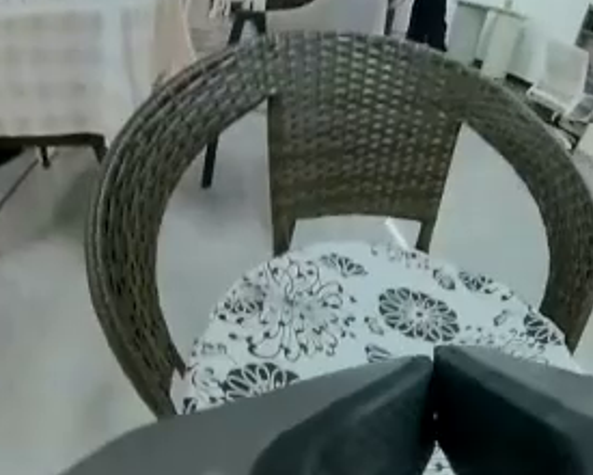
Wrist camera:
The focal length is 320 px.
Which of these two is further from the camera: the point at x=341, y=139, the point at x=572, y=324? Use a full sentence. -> When the point at x=341, y=139 and the point at x=572, y=324 are compared by camera distance, the farther is the point at x=341, y=139.
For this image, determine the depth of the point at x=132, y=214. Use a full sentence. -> From where the picture was taken, the point at x=132, y=214 is about 29 centimeters away.
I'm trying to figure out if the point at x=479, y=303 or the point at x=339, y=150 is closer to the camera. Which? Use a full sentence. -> Of the point at x=339, y=150 and the point at x=479, y=303, the one nearer the lens is the point at x=479, y=303.
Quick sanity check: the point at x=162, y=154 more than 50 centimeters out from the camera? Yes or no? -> No
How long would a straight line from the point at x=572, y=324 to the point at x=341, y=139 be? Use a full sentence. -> Between the point at x=572, y=324 and the point at x=341, y=139, the distance is 38 centimeters.
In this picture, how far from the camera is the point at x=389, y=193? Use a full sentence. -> The distance from the camera to the point at x=389, y=193 is 45 centimeters.
